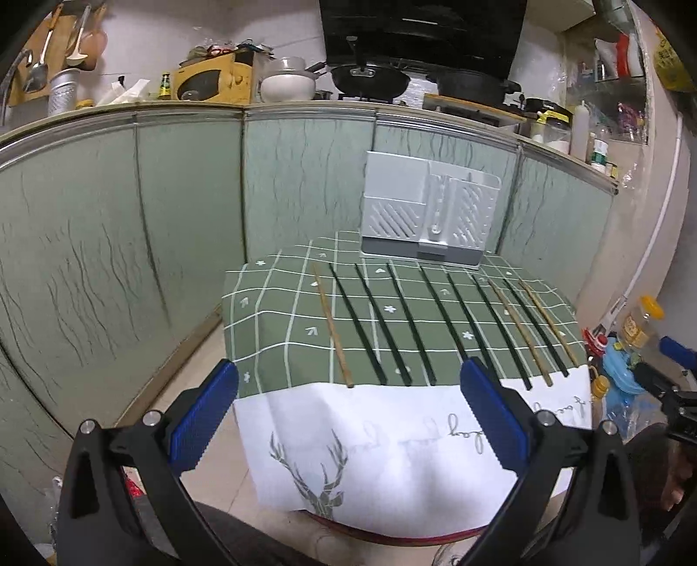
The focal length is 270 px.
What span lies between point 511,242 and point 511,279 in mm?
366

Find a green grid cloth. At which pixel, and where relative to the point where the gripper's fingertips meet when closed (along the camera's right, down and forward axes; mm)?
(270, 313), offset (-94, -4, 184)

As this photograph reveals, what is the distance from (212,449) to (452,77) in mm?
1428

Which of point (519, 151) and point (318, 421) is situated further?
point (519, 151)

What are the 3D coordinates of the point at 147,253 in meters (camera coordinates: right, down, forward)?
(-0.492, -0.086, 0.519)

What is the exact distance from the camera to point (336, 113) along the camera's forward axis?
0.684 meters

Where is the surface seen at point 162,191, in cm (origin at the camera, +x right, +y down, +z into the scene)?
(-46.3, -24.2, 52.1)

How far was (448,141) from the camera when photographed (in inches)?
25.90

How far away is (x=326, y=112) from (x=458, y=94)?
521mm

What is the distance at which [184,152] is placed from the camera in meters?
0.551

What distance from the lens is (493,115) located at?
75.1 centimetres

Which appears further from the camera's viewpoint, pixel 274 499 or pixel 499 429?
pixel 274 499

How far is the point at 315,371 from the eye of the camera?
249 millimetres

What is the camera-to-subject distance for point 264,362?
27.7cm

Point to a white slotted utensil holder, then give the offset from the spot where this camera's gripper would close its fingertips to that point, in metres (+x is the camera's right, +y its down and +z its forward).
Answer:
[429,217], offset (0.141, -0.157, 0.309)

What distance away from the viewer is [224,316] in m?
0.350

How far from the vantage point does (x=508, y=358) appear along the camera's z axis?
28.2 cm

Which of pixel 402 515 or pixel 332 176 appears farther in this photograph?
pixel 332 176

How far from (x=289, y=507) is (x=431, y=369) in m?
0.232
